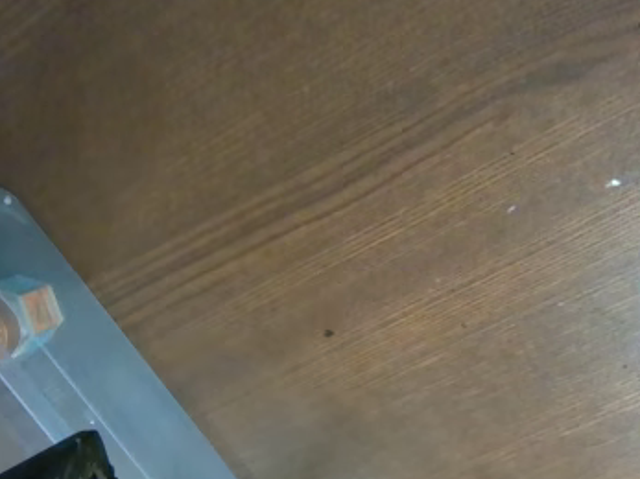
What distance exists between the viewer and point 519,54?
30.7 centimetres

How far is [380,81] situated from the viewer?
326 millimetres

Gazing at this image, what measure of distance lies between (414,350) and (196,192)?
0.158 metres

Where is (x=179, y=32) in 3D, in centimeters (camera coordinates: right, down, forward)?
(-7.7, -11.6, 34.7)

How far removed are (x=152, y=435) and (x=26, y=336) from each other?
0.102m

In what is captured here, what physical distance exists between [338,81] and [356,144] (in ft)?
0.116

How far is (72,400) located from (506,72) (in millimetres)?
324

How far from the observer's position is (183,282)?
1.224 feet

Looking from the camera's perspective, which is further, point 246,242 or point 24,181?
point 24,181

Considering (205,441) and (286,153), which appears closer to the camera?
(286,153)

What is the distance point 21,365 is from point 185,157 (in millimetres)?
141

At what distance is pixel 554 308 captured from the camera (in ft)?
1.067

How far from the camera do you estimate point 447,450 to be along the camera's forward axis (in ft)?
1.165

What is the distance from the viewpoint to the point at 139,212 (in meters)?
0.372

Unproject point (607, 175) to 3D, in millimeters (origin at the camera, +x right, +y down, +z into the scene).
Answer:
(155, -34, 307)

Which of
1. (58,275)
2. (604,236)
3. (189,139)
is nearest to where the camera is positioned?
(604,236)

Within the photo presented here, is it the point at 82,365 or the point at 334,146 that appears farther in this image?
the point at 82,365

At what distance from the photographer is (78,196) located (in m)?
0.379

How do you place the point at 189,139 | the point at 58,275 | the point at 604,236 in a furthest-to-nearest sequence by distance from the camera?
the point at 58,275
the point at 189,139
the point at 604,236

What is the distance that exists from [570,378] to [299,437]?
0.169 metres

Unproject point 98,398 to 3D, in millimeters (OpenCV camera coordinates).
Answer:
(-139, 102, 400)

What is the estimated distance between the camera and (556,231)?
0.318 metres

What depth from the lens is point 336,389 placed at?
0.364 metres
